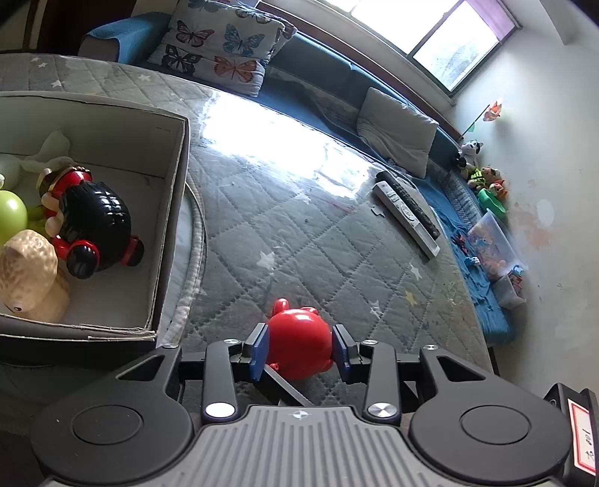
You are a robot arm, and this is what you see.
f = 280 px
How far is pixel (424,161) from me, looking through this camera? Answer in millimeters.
Somewhere near 1701 millimeters.
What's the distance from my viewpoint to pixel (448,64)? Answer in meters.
Approximately 1.958 meters.
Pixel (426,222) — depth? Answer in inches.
I'd estimate 18.3 inches.
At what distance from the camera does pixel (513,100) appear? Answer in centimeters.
Somewhere near 154.3 centimeters.
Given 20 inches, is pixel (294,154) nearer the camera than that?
yes
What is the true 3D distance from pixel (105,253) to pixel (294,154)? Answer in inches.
About 12.0 inches apart.
